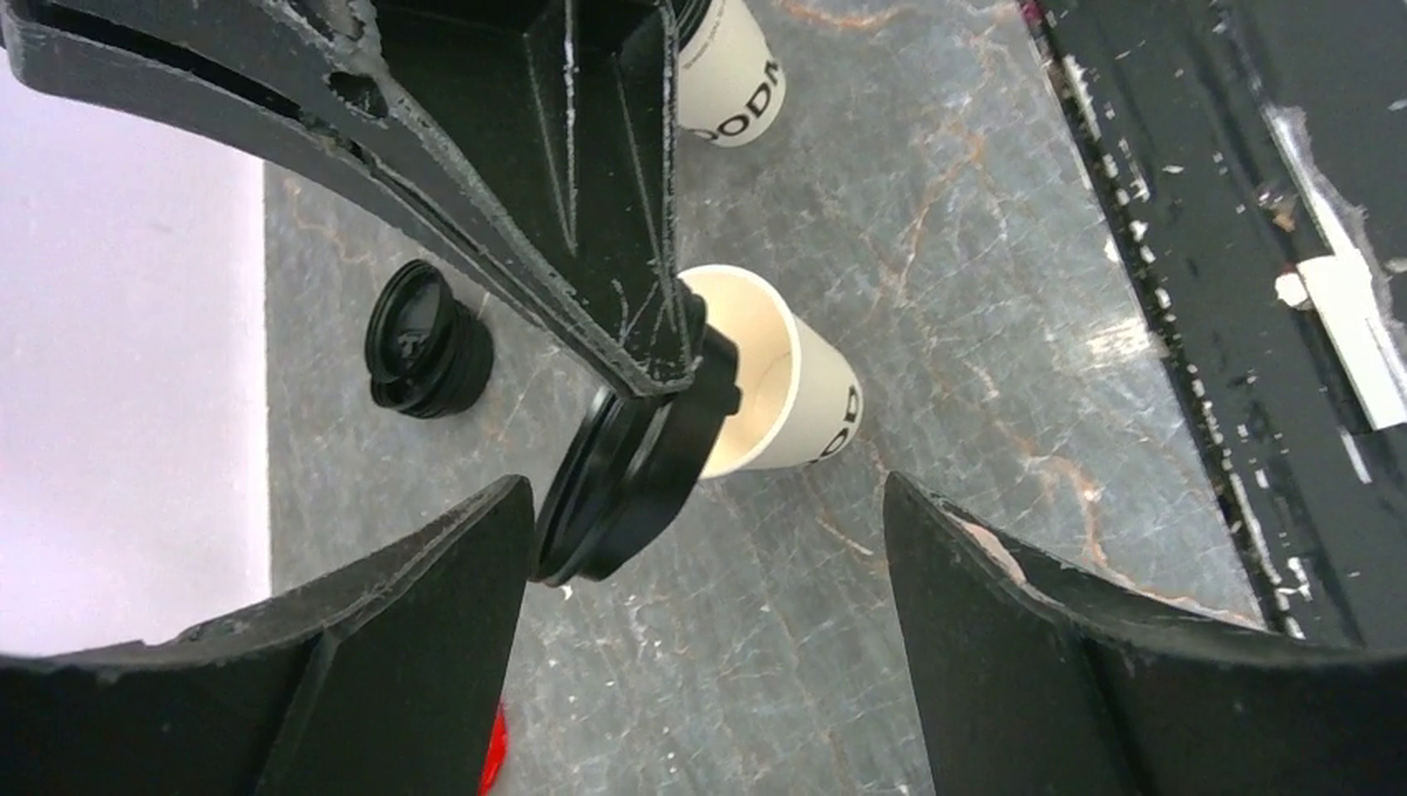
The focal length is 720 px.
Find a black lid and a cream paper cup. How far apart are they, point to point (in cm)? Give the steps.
Black lid: at (642, 446), depth ≈ 15.9 cm
Cream paper cup: at (793, 423), depth ≈ 28.5 cm
Offset in the image plane ≈ 4.7 cm
Depth offset = 28.5 − 15.9 = 12.6 cm
Straight-line distance = √(offset in the image plane² + depth offset²) = √(4.7² + 12.6²) = 13.4 cm
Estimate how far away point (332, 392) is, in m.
0.631
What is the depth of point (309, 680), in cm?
6.7
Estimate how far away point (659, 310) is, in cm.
15.2
